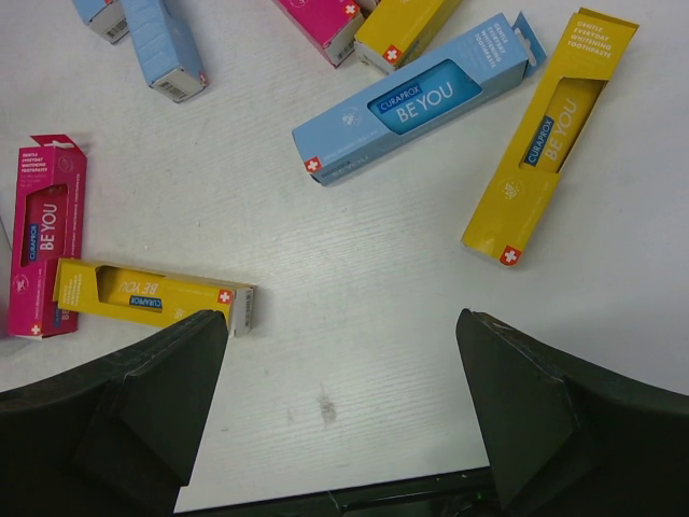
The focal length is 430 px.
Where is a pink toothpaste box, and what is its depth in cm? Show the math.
Pixel: (51, 175)
Endpoints: (41, 338), (53, 134)
Size in pixels = sqrt((53 - 41)^2 + (338 - 134)^2) = 204 px
Actual size: about 17.4 cm
Distance = focal length * actual size / size in pixels = 430 * 17.4 / 204 = 36.7 cm
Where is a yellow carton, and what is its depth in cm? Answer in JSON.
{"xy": [594, 42], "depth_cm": 25.1}
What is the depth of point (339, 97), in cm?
32.5
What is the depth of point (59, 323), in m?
0.355
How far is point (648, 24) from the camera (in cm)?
27.5
